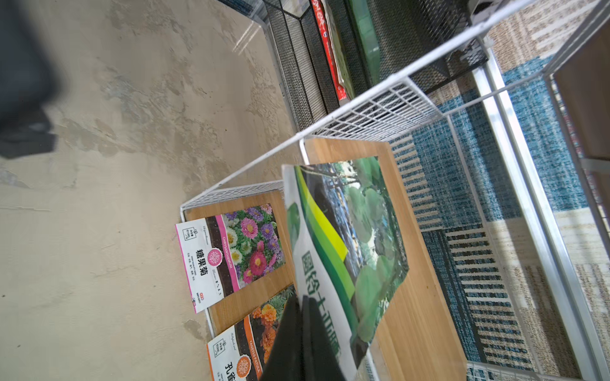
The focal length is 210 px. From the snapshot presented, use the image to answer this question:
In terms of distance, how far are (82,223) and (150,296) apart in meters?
0.108

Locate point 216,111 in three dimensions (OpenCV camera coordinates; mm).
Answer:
(-170, -140, 406)

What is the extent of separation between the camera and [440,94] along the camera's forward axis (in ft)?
1.335

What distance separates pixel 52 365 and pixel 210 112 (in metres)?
0.354

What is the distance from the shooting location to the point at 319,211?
0.114 metres

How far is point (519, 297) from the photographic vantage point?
37.6 centimetres

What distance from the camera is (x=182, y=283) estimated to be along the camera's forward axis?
0.961 feet

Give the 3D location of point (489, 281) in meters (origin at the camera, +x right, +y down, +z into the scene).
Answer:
(0.336, 0.155, 0.399)

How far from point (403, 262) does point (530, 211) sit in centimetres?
27.0

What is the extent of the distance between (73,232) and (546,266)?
61.3 cm

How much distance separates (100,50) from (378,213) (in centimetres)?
40.9

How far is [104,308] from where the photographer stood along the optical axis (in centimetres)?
23.1

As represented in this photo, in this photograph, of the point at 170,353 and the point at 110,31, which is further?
the point at 110,31

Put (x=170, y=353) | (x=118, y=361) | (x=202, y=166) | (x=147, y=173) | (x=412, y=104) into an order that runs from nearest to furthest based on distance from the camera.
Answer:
(x=412, y=104) < (x=118, y=361) < (x=170, y=353) < (x=147, y=173) < (x=202, y=166)

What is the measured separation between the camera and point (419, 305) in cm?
22.2

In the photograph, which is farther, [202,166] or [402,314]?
[202,166]

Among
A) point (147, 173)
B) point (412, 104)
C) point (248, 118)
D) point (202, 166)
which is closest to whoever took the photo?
point (412, 104)

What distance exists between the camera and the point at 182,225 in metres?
0.298

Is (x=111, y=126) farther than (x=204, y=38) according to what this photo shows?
No

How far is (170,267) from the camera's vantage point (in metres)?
0.287

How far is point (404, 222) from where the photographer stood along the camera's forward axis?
0.873 feet

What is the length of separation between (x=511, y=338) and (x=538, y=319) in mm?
56

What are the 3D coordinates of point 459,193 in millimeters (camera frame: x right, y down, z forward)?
(289, 4, 408)
